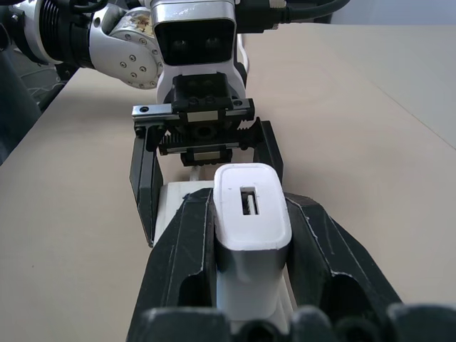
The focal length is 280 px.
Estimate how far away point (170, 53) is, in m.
0.151
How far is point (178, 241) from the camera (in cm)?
6.4
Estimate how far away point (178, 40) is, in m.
0.144
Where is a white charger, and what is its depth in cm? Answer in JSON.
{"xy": [252, 220], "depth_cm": 8.2}
